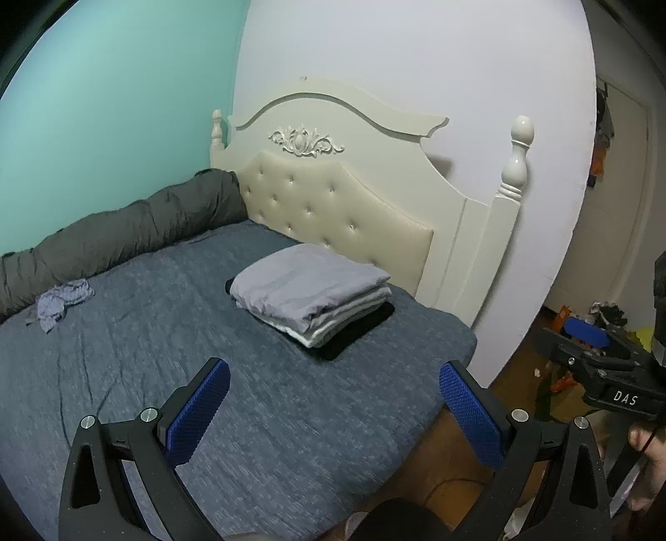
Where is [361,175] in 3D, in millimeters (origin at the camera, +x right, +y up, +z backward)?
(69, 331, -697)

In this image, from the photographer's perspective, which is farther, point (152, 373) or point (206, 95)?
point (206, 95)

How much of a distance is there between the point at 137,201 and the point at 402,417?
1270 mm

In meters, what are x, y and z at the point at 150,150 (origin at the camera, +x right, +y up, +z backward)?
(-0.909, 0.682, -0.891)

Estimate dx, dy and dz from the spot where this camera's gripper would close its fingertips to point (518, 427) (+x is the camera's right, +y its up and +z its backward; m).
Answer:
(0.062, -0.012, 0.067)

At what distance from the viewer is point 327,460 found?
13.72 inches

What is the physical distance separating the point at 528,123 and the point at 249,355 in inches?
31.64

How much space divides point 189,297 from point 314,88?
0.752 metres

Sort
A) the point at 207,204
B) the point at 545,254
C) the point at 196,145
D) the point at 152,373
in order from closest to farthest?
the point at 152,373
the point at 545,254
the point at 207,204
the point at 196,145

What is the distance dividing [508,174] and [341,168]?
468mm

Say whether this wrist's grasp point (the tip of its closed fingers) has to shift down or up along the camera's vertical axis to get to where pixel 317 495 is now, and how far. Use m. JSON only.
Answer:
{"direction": "down", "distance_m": 0.267}

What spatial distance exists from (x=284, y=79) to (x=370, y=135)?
23.85 inches

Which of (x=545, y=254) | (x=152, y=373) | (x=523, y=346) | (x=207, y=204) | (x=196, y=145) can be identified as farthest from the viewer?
(x=523, y=346)

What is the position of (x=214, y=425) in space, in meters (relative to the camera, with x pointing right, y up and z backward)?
(-0.220, -0.241, -0.386)

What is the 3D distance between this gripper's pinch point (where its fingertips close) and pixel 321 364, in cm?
40.5

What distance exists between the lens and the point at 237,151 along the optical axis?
1020mm

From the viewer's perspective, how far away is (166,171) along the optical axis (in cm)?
101.4

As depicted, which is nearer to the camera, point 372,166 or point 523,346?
point 372,166

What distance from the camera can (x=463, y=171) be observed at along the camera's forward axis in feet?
1.948

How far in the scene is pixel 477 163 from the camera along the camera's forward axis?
0.560 meters

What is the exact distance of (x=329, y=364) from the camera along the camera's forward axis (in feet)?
1.700

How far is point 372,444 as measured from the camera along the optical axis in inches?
14.69

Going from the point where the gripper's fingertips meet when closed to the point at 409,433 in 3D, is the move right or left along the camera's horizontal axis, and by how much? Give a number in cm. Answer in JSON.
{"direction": "right", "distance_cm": 12.9}

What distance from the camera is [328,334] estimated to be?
1.695 ft

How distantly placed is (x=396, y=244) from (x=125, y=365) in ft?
2.530

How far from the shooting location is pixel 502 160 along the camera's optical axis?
1.672ft

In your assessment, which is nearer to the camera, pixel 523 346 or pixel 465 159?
pixel 465 159
